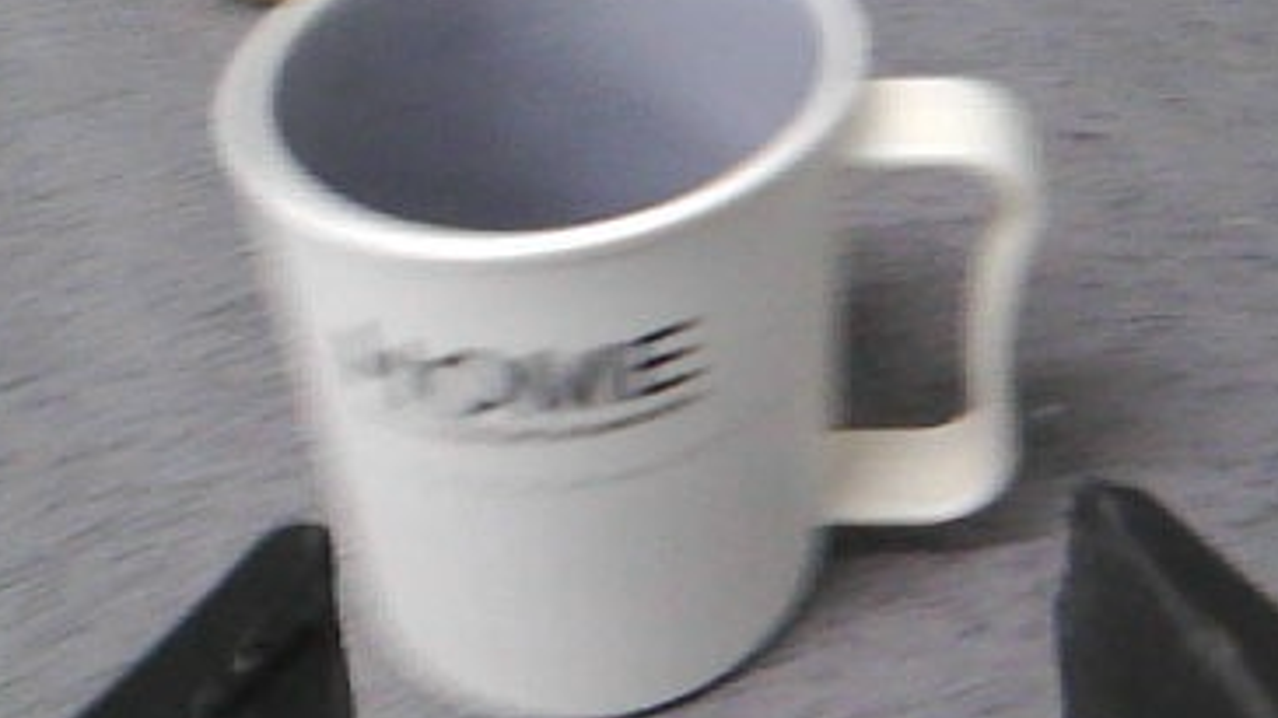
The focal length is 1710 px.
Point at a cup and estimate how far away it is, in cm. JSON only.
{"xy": [537, 148], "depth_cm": 26.7}
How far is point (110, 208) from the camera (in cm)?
36.5
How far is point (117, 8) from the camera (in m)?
0.43
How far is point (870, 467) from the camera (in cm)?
27.0
